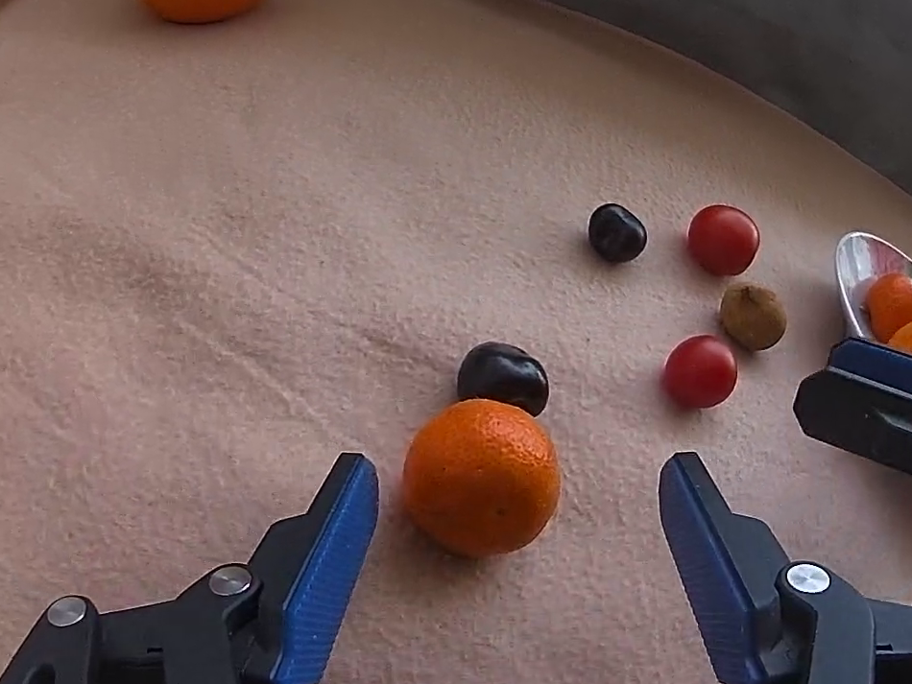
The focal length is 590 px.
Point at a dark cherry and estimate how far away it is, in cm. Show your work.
Position in the image: (501, 372)
Opposite edges: (460, 366), (548, 385)
Apparent span = √((548 - 460)² + (385 - 366)²) = 90 px
Actual span ≈ 2.5 cm
Distance from the camera = focal length · actual span / apparent span = 590 · 2.5 / 90 = 16.4 cm
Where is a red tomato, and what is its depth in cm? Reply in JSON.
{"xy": [720, 239], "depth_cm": 25.0}
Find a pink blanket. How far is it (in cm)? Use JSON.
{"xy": [96, 286], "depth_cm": 13.1}
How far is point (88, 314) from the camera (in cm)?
12.6
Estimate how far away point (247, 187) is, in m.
0.176
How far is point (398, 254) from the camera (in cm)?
18.8
